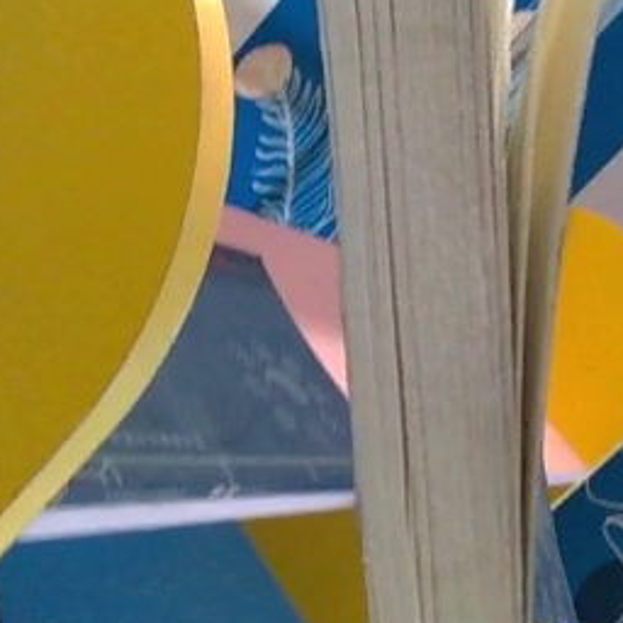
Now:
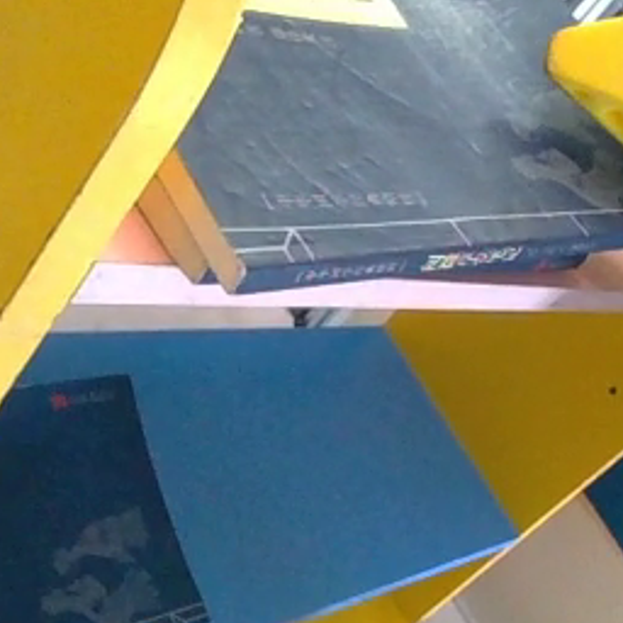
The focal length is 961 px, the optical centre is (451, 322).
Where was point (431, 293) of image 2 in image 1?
[284, 504]
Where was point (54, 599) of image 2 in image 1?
out of view
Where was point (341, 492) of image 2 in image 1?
out of view
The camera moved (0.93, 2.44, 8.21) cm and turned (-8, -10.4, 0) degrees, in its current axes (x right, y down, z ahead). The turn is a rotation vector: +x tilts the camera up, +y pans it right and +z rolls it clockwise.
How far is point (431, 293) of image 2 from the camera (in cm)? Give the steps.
Same point in image 1: (284, 504)
Lens distortion: small
Corrected for the turn = (284, 504) rotated by (8, 10.4, 0) degrees = (462, 366)
Shift in y = 366 - 293 = 73 px
Pixels from centre = 366 - 322 = 44 px
Depth = (focal length · move down - pixels from centre · move ahead) / shift = (961 · 2.44 - 44 · 8.21) / 73 = (2344.84 - 361.24) / 73 = 1983.6 / 73 = 27.2 cm
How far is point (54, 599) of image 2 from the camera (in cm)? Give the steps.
Same point in image 1: out of view, so can't triangulate
Estimated depth ≈ 39.4 cm
